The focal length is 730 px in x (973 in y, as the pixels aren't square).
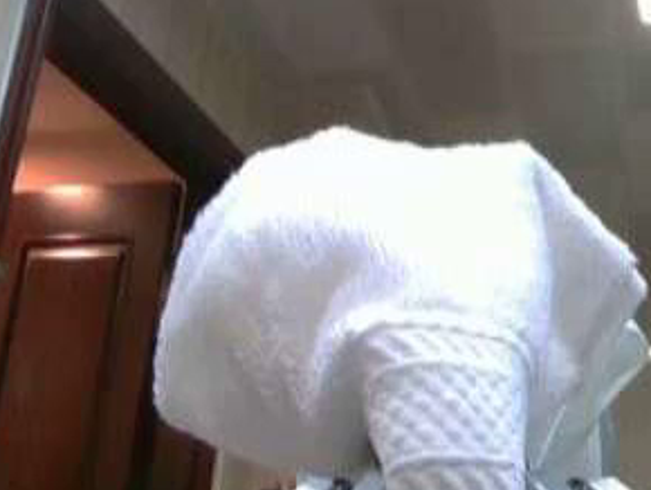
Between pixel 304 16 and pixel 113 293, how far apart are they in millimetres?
753

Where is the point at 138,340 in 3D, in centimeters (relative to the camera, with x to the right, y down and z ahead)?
(-47.1, 18.0, 196.3)

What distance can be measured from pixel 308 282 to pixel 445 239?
35 millimetres

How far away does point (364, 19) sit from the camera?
1.814 m

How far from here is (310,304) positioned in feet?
0.598

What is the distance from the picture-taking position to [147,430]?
1.895m

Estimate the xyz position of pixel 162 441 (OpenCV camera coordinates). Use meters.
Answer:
(-0.390, 0.359, 1.876)

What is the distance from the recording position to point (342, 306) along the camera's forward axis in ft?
0.588

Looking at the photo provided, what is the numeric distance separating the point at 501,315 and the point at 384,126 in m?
2.117

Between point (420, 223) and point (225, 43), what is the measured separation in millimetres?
1826

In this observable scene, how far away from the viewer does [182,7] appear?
1790 mm

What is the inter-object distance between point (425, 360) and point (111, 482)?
1851 mm

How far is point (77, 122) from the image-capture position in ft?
7.323

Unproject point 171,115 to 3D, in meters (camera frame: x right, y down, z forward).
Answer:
(-0.352, -0.234, 1.779)

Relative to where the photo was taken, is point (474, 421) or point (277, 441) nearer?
point (474, 421)

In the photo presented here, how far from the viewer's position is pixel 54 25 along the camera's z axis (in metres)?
1.504

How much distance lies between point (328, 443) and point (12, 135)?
4.298 feet

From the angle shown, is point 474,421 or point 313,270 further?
point 313,270

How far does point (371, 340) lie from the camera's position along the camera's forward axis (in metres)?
0.170

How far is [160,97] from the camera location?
1730 mm
